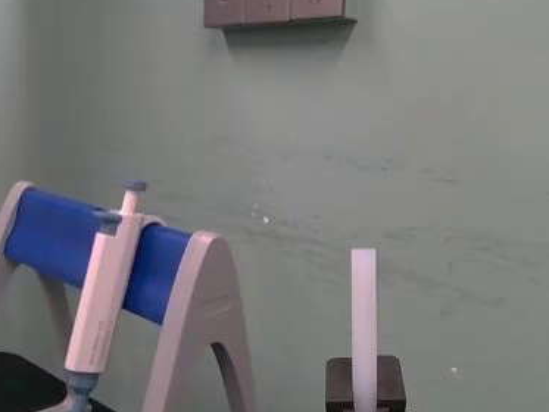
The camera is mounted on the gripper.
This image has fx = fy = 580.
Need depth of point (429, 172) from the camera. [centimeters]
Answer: 70.2 centimeters or so.
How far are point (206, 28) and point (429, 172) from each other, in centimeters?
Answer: About 44.7 centimeters, straight-line.
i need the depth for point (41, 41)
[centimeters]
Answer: It's about 125.2 centimeters away.
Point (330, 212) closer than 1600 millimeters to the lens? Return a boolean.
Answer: true
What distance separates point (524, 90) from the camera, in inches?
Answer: Roughly 24.2 inches from the viewpoint.
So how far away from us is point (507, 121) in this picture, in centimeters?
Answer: 63.2 centimeters.
